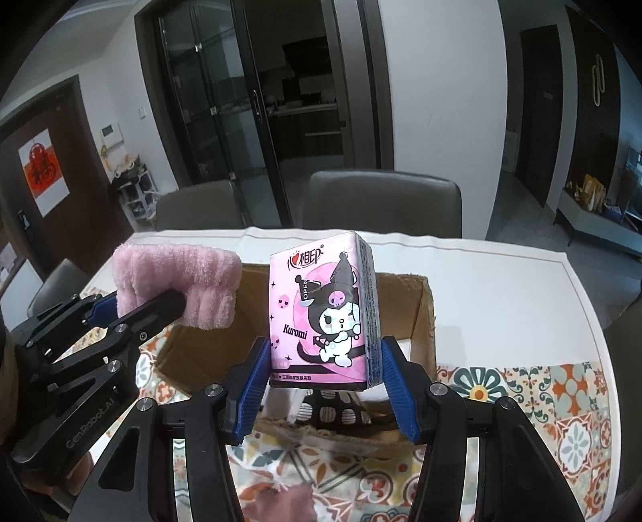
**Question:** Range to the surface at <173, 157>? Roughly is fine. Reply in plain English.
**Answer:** The camera sees the surface at <173, 157> at a depth of 1435 mm.

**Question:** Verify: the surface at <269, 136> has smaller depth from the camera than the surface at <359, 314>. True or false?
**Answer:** False

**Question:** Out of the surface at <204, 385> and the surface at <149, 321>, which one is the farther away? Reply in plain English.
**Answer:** Looking at the surface at <204, 385> and the surface at <149, 321>, the one further back is the surface at <204, 385>.

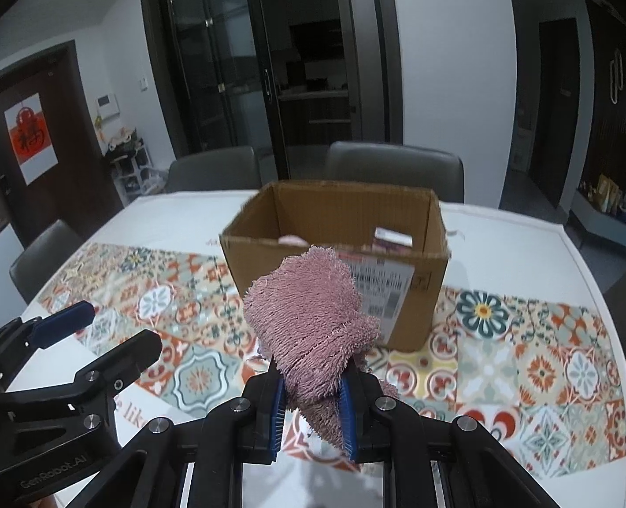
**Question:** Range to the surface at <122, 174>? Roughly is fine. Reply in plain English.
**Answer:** The camera sees the surface at <122, 174> at a depth of 1711 mm.

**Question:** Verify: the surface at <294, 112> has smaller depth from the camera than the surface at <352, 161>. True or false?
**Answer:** False

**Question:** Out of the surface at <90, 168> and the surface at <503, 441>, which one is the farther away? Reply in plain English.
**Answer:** Looking at the surface at <90, 168> and the surface at <503, 441>, the one further back is the surface at <90, 168>.

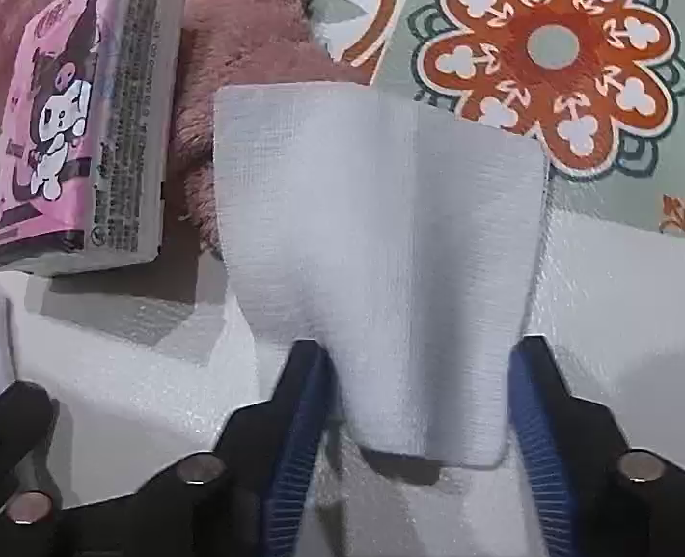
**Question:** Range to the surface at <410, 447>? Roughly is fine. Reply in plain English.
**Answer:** The camera sees the surface at <410, 447> at a depth of 118 mm.

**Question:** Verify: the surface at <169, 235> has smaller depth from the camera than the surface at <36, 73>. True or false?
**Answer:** False

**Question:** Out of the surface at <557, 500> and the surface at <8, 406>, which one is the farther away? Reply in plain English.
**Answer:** Looking at the surface at <557, 500> and the surface at <8, 406>, the one further back is the surface at <8, 406>.

